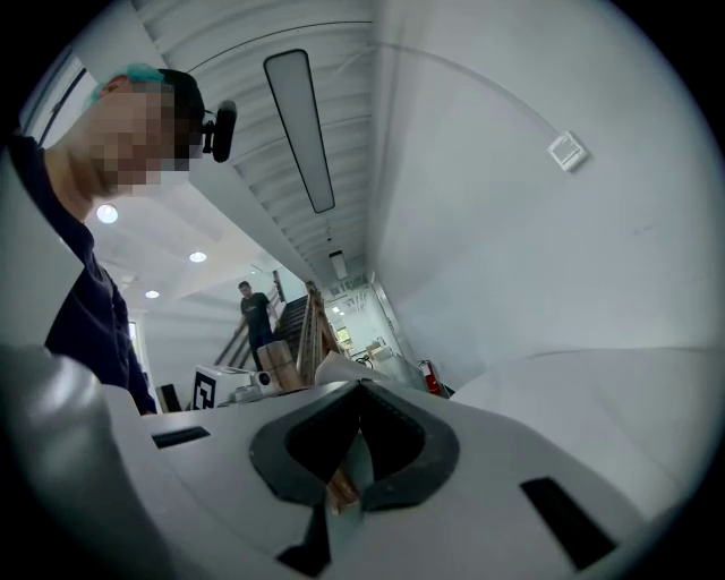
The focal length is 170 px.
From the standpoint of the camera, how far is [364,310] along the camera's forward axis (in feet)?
14.54

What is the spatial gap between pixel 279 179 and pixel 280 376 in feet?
5.06

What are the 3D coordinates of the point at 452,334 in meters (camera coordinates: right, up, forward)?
(0.750, -0.355, 1.306)

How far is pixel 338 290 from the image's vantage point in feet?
15.12

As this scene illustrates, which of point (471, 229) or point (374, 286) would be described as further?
point (374, 286)

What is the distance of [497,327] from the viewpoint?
30.14 inches

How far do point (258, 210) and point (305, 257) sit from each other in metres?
1.33

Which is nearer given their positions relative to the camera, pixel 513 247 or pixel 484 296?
pixel 513 247

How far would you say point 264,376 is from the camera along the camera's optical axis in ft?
0.68

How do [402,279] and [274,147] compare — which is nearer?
[274,147]

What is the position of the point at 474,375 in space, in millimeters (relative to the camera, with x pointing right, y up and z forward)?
(879, -657, 1131)

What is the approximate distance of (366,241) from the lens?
296.3cm

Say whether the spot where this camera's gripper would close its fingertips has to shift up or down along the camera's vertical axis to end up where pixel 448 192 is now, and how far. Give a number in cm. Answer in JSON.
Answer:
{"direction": "up", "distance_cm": 56.4}

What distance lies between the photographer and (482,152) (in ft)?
1.52

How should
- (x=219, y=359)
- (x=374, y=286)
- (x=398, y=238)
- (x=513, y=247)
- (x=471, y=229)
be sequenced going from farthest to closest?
(x=374, y=286), (x=219, y=359), (x=398, y=238), (x=471, y=229), (x=513, y=247)

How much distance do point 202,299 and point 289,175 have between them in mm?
2246

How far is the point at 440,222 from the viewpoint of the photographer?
929 millimetres

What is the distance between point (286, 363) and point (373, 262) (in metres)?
2.43

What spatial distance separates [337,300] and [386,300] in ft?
5.66

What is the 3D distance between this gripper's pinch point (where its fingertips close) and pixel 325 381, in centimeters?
8.6

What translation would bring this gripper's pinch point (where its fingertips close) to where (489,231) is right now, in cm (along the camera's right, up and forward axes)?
(55.9, 31.5, 51.2)

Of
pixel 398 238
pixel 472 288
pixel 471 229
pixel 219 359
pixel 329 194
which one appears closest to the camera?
pixel 471 229

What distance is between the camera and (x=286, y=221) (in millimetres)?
1764

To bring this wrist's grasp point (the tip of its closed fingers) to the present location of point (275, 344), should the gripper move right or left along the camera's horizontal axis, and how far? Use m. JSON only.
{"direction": "left", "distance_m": 0.522}

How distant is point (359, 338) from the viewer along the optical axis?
13.818ft

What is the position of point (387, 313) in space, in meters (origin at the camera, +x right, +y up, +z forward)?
(0.556, -0.459, 3.652)

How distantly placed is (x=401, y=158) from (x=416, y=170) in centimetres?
17.4
